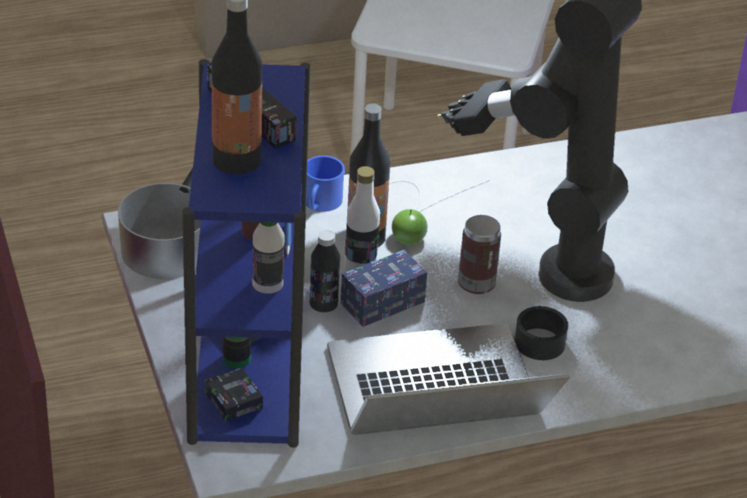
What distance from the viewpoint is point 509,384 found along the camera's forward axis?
3106 millimetres

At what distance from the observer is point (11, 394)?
326.7 centimetres

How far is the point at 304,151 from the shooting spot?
3.333 metres

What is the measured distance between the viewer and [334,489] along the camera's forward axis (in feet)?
13.416

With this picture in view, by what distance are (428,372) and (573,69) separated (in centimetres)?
58.4

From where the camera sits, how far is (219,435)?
3225 millimetres

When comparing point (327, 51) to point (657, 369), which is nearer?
point (657, 369)

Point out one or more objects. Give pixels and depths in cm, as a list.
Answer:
- marker (287, 237): 323.6 cm

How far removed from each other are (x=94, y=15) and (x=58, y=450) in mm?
1705

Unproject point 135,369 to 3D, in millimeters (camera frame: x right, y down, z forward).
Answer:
(-536, 273, 4343)

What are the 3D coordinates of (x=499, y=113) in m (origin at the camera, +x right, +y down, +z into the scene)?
(0.226, -0.241, 3.441)

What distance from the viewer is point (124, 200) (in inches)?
140.70

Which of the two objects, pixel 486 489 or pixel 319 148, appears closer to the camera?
pixel 486 489

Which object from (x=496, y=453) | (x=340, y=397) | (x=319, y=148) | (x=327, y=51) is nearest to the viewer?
(x=340, y=397)

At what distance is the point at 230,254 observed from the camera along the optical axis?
3.213 metres

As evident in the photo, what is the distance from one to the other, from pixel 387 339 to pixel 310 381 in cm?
16.8

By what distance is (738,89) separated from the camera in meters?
4.646

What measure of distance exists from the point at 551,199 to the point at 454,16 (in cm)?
132.7
